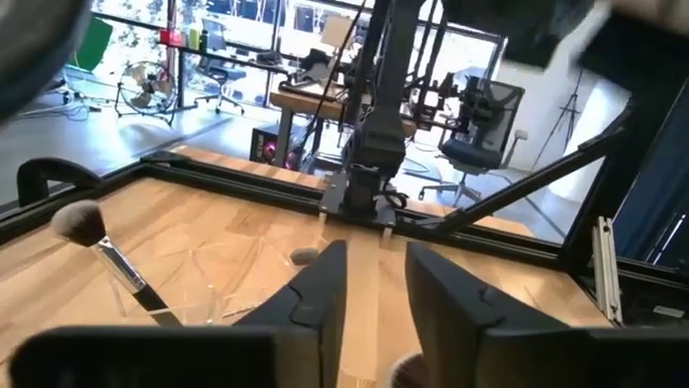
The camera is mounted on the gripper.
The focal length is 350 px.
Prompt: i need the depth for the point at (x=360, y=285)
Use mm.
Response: Somewhere near 435 millimeters.

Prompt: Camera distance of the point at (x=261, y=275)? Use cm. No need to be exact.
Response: It's about 41 centimeters away.

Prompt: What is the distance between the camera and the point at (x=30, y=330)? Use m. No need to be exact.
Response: 0.28 meters from the camera.

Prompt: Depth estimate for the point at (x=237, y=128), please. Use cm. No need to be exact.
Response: Close to 394 centimeters.

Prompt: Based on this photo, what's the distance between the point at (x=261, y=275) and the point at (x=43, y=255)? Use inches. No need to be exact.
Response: roughly 9 inches

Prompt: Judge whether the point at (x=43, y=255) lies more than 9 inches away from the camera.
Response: Yes

